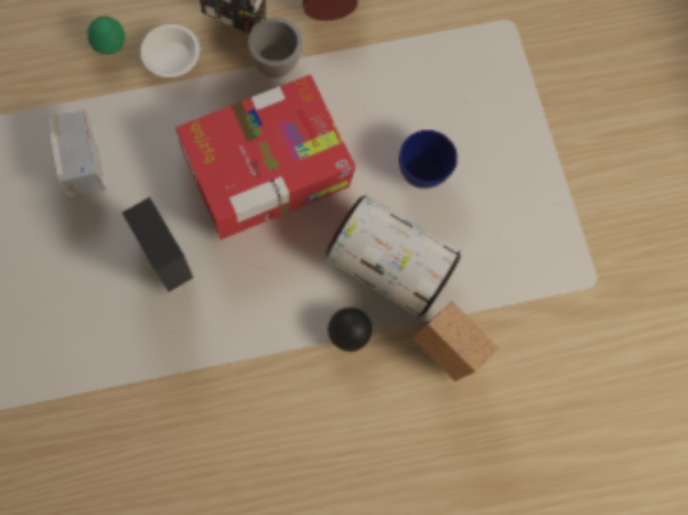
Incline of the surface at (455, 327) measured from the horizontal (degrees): 0
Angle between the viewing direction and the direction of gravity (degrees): 16
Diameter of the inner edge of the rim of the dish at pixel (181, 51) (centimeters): 5
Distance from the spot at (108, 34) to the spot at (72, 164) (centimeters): 15
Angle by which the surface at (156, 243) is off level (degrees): 0
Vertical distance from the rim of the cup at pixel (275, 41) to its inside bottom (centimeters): 4
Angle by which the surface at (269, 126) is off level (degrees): 0
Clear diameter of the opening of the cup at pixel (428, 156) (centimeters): 5
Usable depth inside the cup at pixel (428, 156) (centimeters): 4
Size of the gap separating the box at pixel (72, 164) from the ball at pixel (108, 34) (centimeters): 8
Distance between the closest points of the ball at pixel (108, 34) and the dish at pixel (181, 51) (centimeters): 2
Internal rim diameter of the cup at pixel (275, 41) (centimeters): 5
